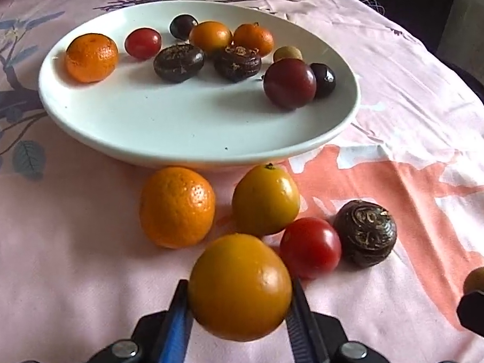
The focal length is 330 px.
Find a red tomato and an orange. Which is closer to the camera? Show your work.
Red tomato: at (310, 247), depth ≈ 15.6 cm
Orange: at (239, 290), depth ≈ 10.2 cm
Depths: 10.2 < 15.6
Answer: orange
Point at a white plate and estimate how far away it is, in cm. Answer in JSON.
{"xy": [206, 121], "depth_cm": 22.9}
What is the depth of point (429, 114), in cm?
29.4
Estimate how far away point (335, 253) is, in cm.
15.8
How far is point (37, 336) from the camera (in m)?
0.129
